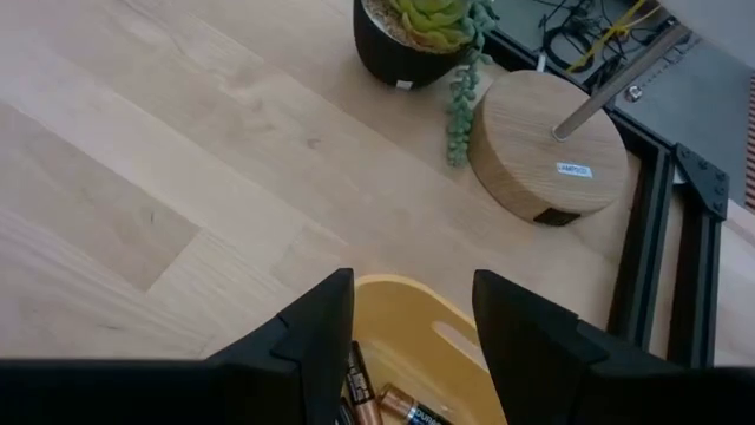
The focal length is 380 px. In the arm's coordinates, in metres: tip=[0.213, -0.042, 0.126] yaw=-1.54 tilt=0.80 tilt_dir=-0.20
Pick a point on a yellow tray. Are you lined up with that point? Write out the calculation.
Yellow tray: pixel (415, 334)
Spot straight below the gripper: (342, 334)
Error right in the image ≈ 0.035 m
Error up in the image ≈ -0.003 m
Image right, in the arm's axes = (cos(yaw), sin(yaw)) = (cos(-1.54), sin(-1.54)) = (0.031, -1.000)
Image up, in the arm's axes = (-sin(yaw), cos(yaw)) = (1.000, 0.031)
Move = error right × image right + error up × image up = 0.035 × (0.031, -1.000) + (-0.003) × (1.000, 0.031) = (-0.002, -0.035) m
New position = tip + move = (0.213, -0.042) + (-0.002, -0.035) = (0.211, -0.077) m
Length of the move = √((-0.002)² + (-0.035)²) = 0.035 m
Lined up (within 0.02 m)? 0.035 ≥ 0.02, so no
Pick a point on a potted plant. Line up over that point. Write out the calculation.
Potted plant: pixel (418, 36)
Spot straight below the gripper: (342, 334)
Error right in the image ≈ 0.035 m
Error up in the image ≈ 0.192 m
Image right, in the arm's axes = (cos(yaw), sin(yaw)) = (cos(-1.54), sin(-1.54)) = (0.031, -1.000)
Image up, in the arm's axes = (-sin(yaw), cos(yaw)) = (1.000, 0.031)
Move = error right × image right + error up × image up = 0.035 × (0.031, -1.000) + 0.192 × (1.000, 0.031) = (0.193, -0.029) m
New position = tip + move = (0.213, -0.042) + (0.193, -0.029) = (0.406, -0.071) m
Length of the move = √(0.193² + (-0.029)²) = 0.195 m
Lined up before the move (within 0.02 m)? 0.195 ≥ 0.02, so no
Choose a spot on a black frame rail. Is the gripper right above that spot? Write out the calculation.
Black frame rail: pixel (664, 157)
Spot straight below the gripper: (342, 334)
Error right in the image ≈ 0.307 m
Error up in the image ≈ 0.173 m
Image right, in the arm's axes = (cos(yaw), sin(yaw)) = (cos(-1.54), sin(-1.54)) = (0.031, -1.000)
Image up, in the arm's axes = (-sin(yaw), cos(yaw)) = (1.000, 0.031)
Move = error right × image right + error up × image up = 0.307 × (0.031, -1.000) + 0.173 × (1.000, 0.031) = (0.183, -0.302) m
New position = tip + move = (0.213, -0.042) + (0.183, -0.302) = (0.396, -0.344) m
Length of the move = √(0.183² + (-0.302)²) = 0.353 m
Lined up (within 0.02 m)? 0.353 ≥ 0.02, so no
